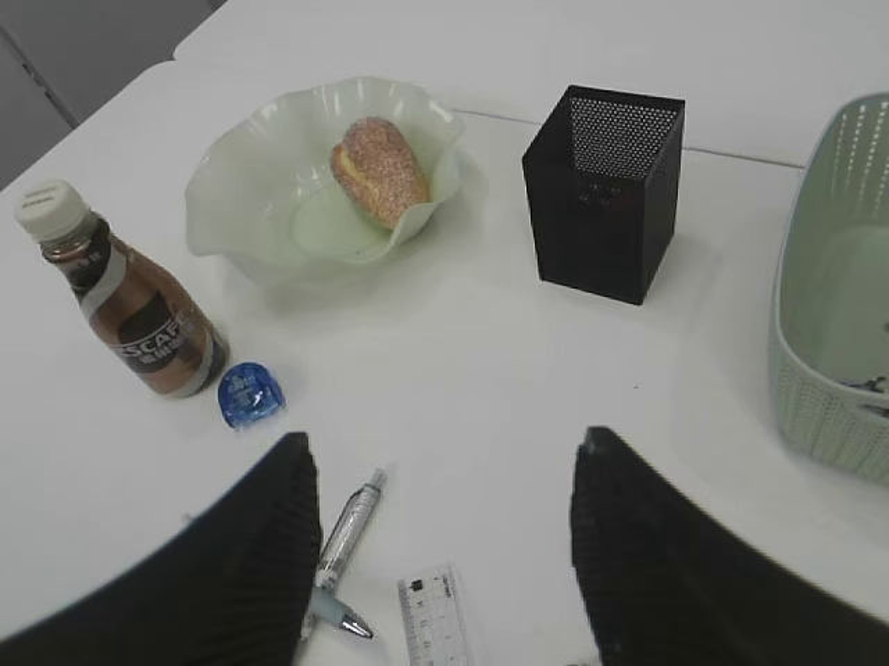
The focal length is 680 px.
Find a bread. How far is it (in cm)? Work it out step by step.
Position in the image: (379, 169)
Endpoints: (348, 194), (410, 148)
Apparent span = √((410 − 348)² + (194 − 148)²) = 77 px
Real span ≈ 5.7 cm
Distance = focal length × real span ÷ apparent span = 680 × 5.7 ÷ 77 = 50.3 cm
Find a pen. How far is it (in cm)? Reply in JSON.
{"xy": [339, 534], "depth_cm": 37.8}
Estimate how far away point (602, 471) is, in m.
0.100
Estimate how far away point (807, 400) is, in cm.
30.8
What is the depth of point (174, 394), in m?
0.462
